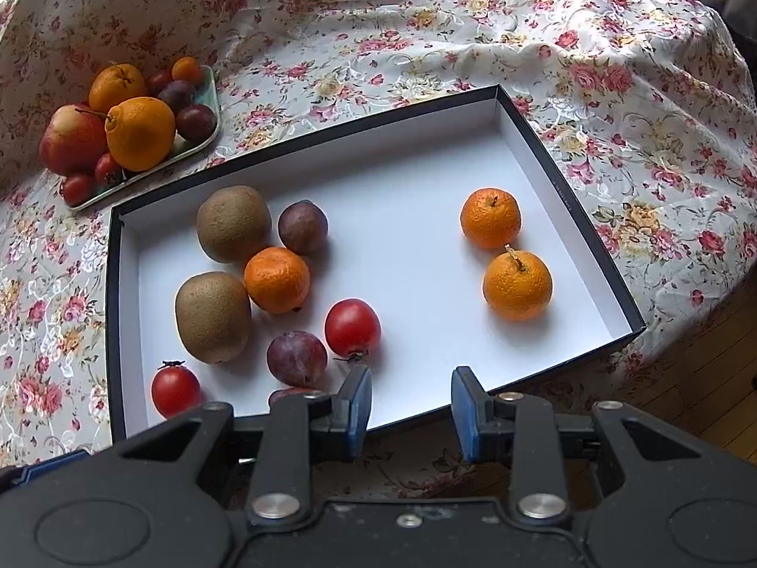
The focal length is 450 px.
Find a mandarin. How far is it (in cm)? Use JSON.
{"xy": [489, 214], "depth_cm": 28.6}
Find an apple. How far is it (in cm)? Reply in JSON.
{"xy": [73, 140], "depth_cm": 32.8}
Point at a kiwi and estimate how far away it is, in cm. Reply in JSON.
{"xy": [212, 307], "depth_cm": 25.1}
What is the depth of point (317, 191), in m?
0.338
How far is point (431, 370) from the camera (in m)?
0.270
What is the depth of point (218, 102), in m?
0.413
